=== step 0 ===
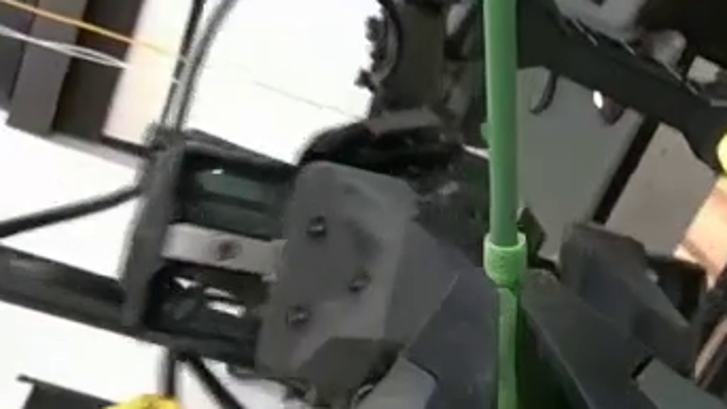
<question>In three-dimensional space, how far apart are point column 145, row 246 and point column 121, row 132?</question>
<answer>3.621 metres</answer>
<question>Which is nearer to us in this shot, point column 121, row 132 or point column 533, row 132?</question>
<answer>point column 533, row 132</answer>
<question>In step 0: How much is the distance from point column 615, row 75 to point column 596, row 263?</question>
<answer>0.411 metres</answer>
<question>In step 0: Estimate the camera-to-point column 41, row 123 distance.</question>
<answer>3.584 metres</answer>
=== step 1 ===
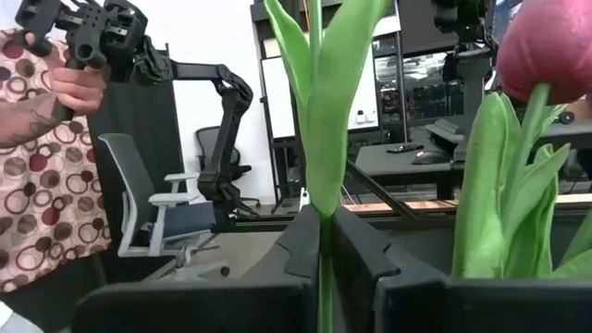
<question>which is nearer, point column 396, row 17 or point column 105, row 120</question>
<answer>point column 105, row 120</answer>
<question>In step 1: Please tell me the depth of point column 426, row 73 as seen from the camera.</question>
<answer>3.403 metres</answer>
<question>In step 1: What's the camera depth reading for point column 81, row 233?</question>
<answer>1.904 metres</answer>
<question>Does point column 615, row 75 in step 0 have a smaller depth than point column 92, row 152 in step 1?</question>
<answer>yes</answer>
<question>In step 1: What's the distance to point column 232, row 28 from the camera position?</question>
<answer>3.531 metres</answer>
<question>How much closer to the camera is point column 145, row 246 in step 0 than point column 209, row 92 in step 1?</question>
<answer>3.480 metres</answer>
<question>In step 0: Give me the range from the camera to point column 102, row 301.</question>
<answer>0.615 metres</answer>
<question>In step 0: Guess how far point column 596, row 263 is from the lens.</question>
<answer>0.188 metres</answer>
